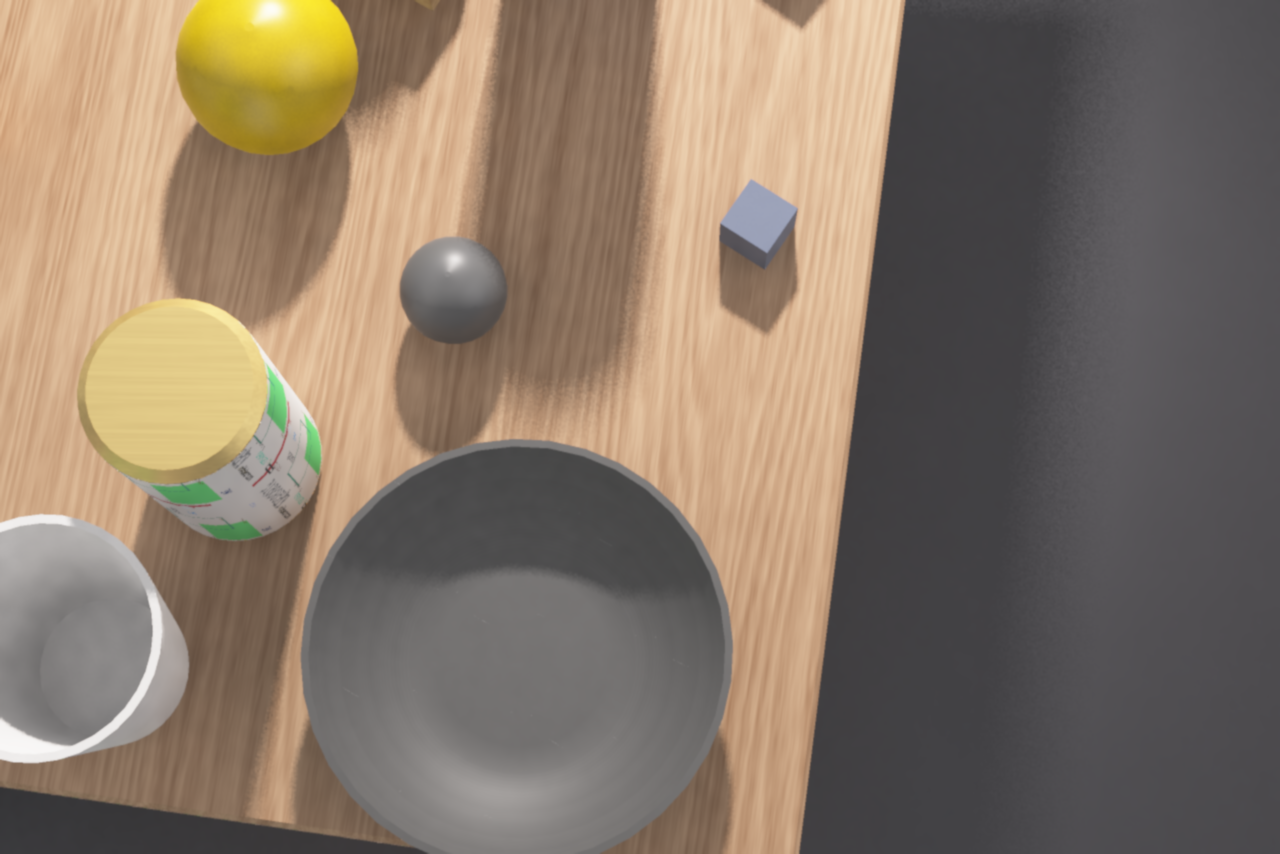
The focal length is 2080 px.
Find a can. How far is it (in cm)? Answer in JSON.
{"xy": [199, 419], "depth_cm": 71.2}
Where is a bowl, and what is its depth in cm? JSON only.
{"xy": [516, 652], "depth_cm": 81.0}
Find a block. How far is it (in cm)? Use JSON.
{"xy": [757, 224], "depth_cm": 82.8}
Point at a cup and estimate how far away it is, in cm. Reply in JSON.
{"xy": [80, 642], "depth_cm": 81.4}
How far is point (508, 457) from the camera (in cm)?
80.1
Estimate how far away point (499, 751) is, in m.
0.80
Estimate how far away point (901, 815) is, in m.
1.68
